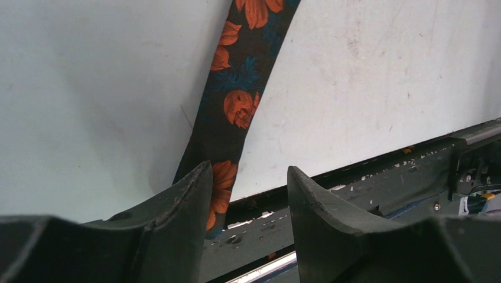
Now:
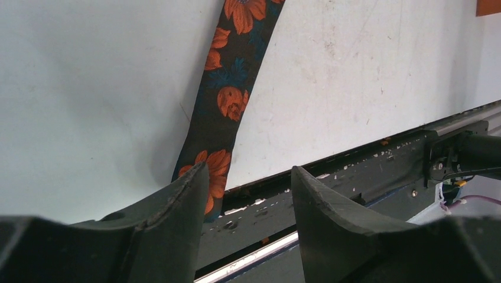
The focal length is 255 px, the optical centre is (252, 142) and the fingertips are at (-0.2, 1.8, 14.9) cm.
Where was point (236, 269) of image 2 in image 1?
out of view
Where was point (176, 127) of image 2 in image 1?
[176, 133]
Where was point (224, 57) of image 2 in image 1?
[234, 56]
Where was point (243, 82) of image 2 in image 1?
[254, 85]
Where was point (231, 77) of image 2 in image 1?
[240, 79]
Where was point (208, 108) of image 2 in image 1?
[213, 114]
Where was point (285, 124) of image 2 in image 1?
[299, 131]
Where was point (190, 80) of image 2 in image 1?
[193, 80]
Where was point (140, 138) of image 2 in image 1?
[135, 144]
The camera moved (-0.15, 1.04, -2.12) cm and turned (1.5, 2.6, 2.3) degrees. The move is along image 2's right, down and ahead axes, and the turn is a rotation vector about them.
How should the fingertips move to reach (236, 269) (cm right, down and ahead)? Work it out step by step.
In image 1: out of view, so can't triangulate
Depth ≈ 21.9 cm
Right of the camera = (x - centre x) × depth / focal length = (236 - 252) × 21.9 / 255 = -1.4 cm
Down from the camera = (y - centre y) × depth / focal length = (269 - 142) × 21.9 / 255 = 10.9 cm
From the fingertips = (right, down, depth) - fingertips = (-1.4, 10.9, 21.9) - (-0.2, 1.8, 14.9) = (-1.2, 9.1, 7.0) cm
Would the fingertips close on that exact spot? no
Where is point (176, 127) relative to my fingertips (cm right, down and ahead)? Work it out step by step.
In image 1: (176, 133)
Lens distortion: small
Corrected for the turn = (176, 133) rotated by (-1.5, -2.6, -2.3) degrees = (163, 143)
Parallax in y = 143 - 127 = 16 px
Pixels from centre = 143 - 142 = 1 px
Depth = (focal length × move down - pixels from centre × move ahead) / parallax = (255 × 1.04 - 1 × (-2.12)) / 16 = (265.2 - (-2.12)) / 16 = 267.32 / 16 = 16.7 cm
Right of the camera = (x - centre x) × depth / focal length = (176 - 252) × 16.7 / 255 = -5.0 cm
Down from the camera = (y - centre y) × depth / focal length = (127 - 142) × 16.7 / 255 = -1.0 cm
From the fingertips = (right, down, depth) - fingertips = (-5.0, -1.0, 16.7) - (-0.2, 1.8, 14.9) = (-4.8, -2.8, 1.8) cm
Would the fingertips close on that exact spot? no
